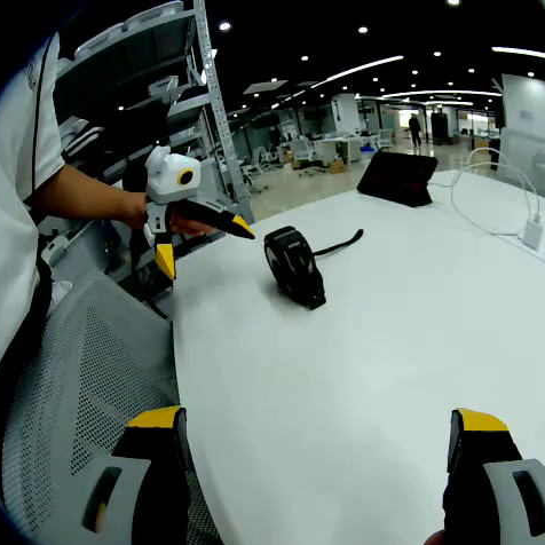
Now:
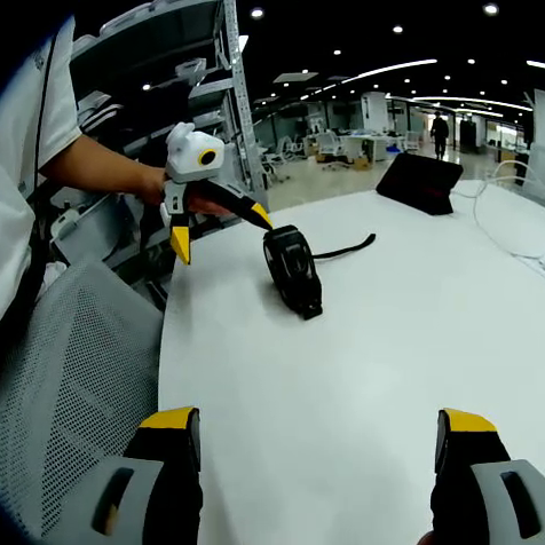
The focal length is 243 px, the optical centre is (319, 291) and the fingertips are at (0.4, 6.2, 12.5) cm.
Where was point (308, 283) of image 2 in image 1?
[310, 277]
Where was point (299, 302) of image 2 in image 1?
[303, 295]
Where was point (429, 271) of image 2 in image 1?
[417, 257]
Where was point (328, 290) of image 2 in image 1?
[327, 282]
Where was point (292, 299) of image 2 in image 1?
[296, 292]
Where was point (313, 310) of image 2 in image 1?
[317, 300]
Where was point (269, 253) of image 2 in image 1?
[272, 253]
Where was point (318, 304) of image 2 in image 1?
[322, 294]
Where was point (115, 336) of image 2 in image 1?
[125, 347]
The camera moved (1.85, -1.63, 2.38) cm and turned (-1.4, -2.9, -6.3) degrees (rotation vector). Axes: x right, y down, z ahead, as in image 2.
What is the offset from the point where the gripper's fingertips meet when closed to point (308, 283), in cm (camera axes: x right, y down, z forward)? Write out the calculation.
Match in image 1: (310, 277)
Lens distortion: small
With the camera's turn undone = (310, 277) rotated by (1.4, 2.9, 6.3) degrees = (324, 271)
Shift in x = 324 - 308 = 16 px
Pixels from centre = 324 - 319 = 5 px
Depth = (focal length * move right - pixels from centre * move ahead) / shift = (243 * 1.85 - 5 * 2.38) / 16 = (449.55 - 11.9) / 16 = 437.65 / 16 = 27.4 cm
Right of the camera = (x - centre x) * depth / focal length = (308 - 319) * 27.4 / 243 = -1.2 cm
Down from the camera = (y - centre y) * depth / focal length = (283 - 291) * 27.4 / 243 = -0.9 cm
From the fingertips = (right, down, depth) - fingertips = (-1.2, -0.9, 27.4) - (0.4, 6.2, 12.5) = (-1.6, -7.1, 14.9) cm
Would the fingertips close on that exact spot? no
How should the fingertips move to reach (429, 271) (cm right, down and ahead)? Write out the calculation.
Match in image 1: (417, 257)
Lens distortion: small
With the camera's turn undone = (417, 257) rotated by (1.4, 2.9, 6.3) degrees = (436, 262)
Shift in y = 262 - 271 = -9 px, too small to triangulate
Depth by eye: about 31.7 cm
Right of the camera: about 15.7 cm
Down from the camera: about -2.8 cm
From the fingertips = (right, down, depth) - fingertips = (15.7, -2.8, 31.7) - (0.4, 6.2, 12.5) = (15.3, -9.0, 19.2) cm
Would the fingertips close on that exact spot? no
